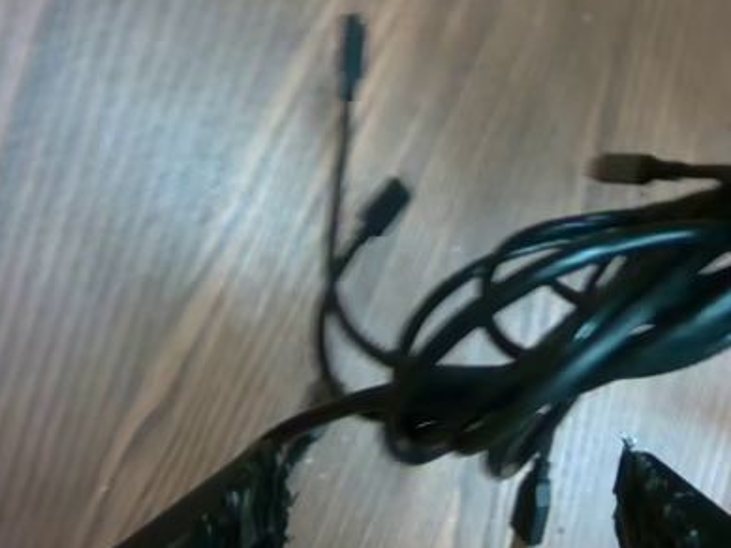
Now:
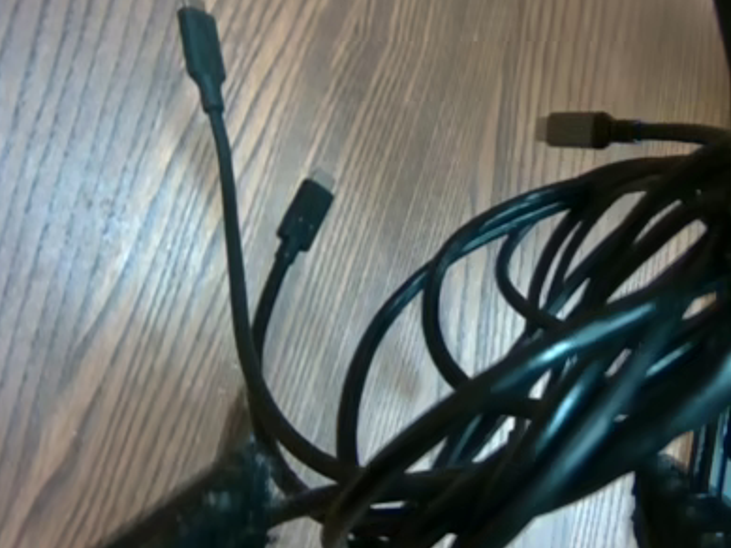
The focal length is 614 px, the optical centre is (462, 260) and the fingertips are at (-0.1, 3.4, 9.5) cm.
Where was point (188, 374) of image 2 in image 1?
[281, 330]
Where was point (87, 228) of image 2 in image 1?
[198, 180]
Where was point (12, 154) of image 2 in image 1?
[137, 103]
